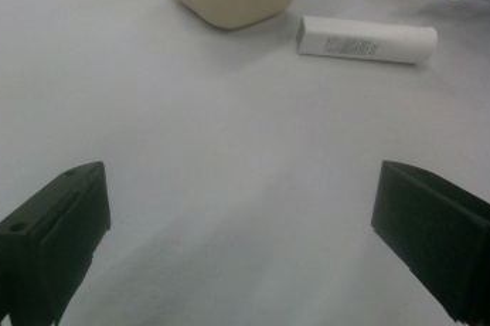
Am I right that the white tube at pixel (329, 37) is wider than 5 centimeters?

no

From the image, estimate how long the white tube at pixel (329, 37) really is. Tell me briefly.

around 9.1 centimeters

Distance of the white tube at pixel (329, 37) from the lens? Tell me briefly.

The white tube at pixel (329, 37) sits about 20.5 centimeters away.

